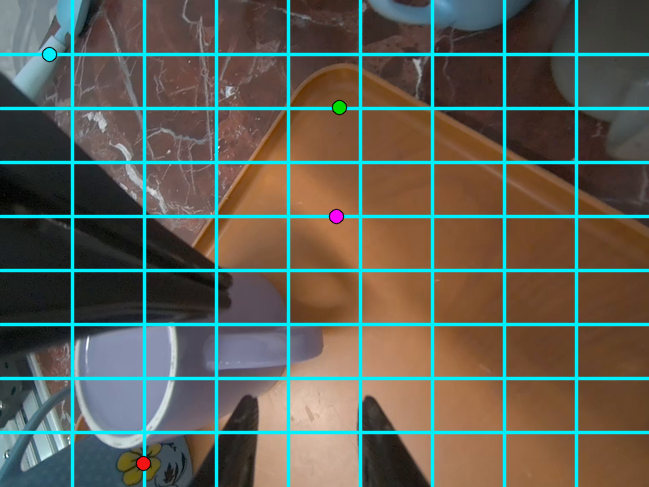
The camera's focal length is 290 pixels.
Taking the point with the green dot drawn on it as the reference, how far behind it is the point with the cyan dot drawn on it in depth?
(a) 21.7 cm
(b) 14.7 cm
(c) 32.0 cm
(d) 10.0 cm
b
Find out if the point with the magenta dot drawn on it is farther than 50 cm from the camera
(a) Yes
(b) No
b
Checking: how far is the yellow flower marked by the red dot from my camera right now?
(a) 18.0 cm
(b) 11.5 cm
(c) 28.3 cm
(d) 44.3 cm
a
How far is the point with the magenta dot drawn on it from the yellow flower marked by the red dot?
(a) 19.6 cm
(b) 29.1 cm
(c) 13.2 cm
a
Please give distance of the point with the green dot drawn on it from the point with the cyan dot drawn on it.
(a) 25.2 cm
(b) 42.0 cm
b
